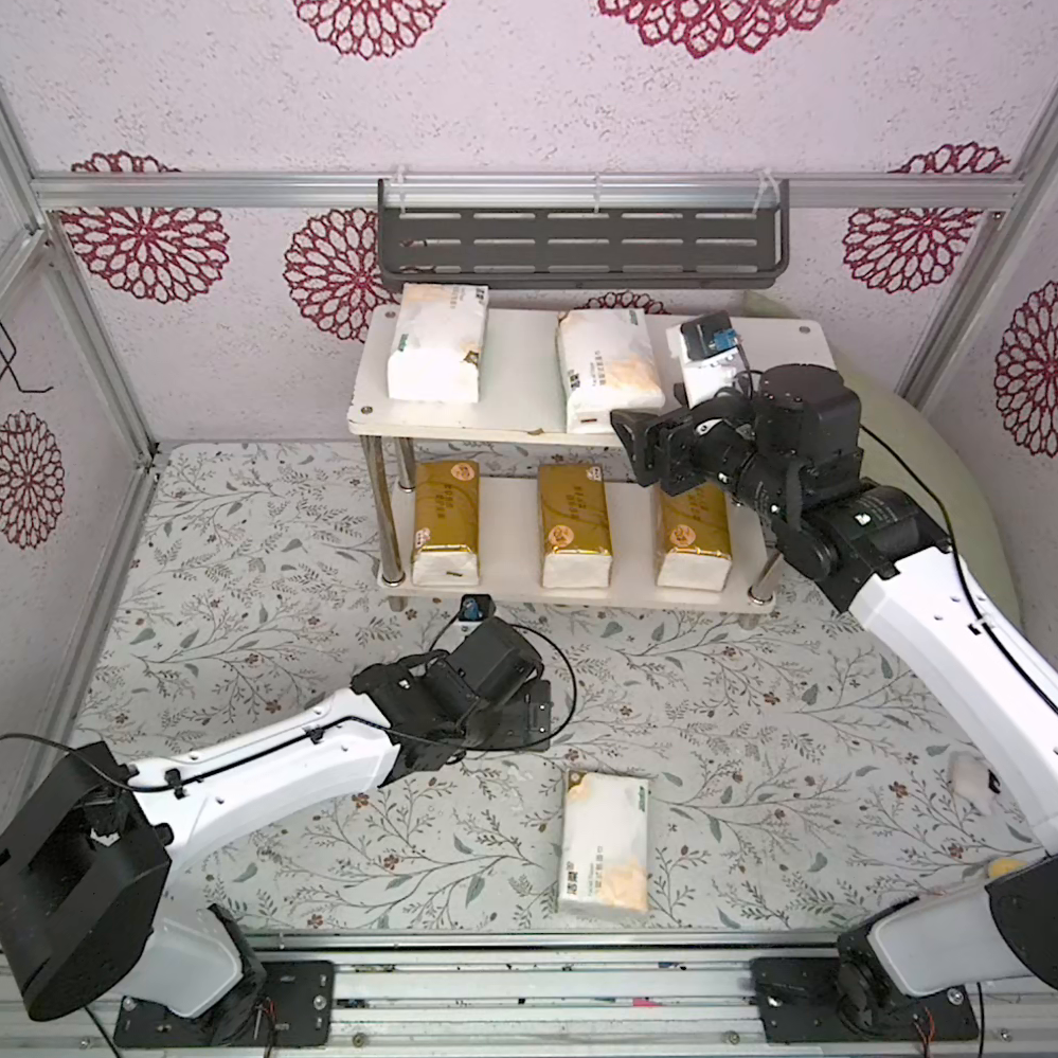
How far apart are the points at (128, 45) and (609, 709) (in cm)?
91.5
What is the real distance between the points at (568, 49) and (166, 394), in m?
0.749
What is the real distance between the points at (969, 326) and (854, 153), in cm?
31.4
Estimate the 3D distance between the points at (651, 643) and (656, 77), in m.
0.666
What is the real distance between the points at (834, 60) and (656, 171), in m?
0.213
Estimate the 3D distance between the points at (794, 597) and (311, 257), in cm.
78.8
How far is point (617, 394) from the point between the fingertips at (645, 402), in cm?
3.6
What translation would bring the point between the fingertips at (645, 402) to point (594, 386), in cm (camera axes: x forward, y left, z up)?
-1.7, 5.1, 1.3
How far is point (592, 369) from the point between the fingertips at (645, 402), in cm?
6.0
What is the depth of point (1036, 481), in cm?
97.0
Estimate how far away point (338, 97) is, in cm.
88.3
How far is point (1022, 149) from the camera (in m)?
0.935
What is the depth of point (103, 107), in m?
0.890
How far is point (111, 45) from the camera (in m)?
0.839
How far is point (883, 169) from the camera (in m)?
0.963
